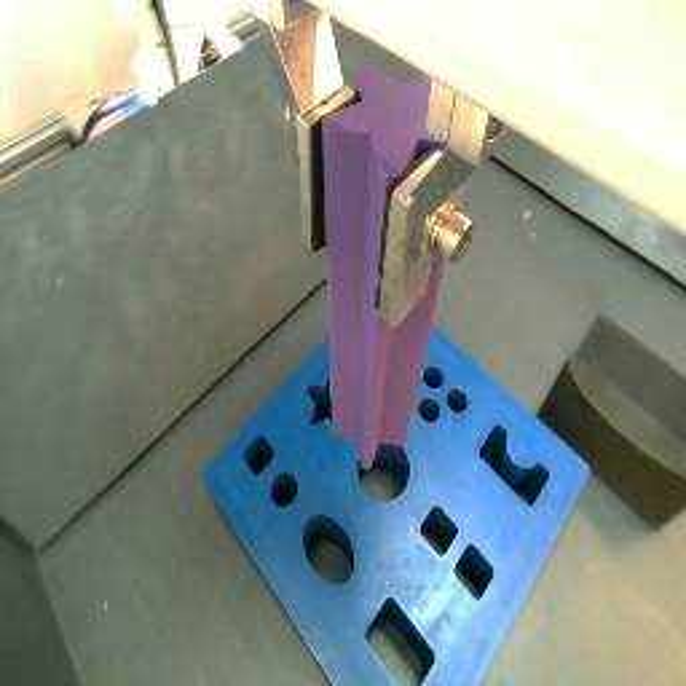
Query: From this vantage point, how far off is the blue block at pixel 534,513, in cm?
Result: 32.8 centimeters
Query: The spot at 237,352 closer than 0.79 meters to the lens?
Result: yes
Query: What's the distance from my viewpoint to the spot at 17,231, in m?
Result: 0.349 meters
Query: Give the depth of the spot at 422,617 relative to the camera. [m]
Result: 0.298 meters
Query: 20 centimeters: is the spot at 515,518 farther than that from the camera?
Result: yes
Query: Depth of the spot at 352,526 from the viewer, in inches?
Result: 12.9 inches
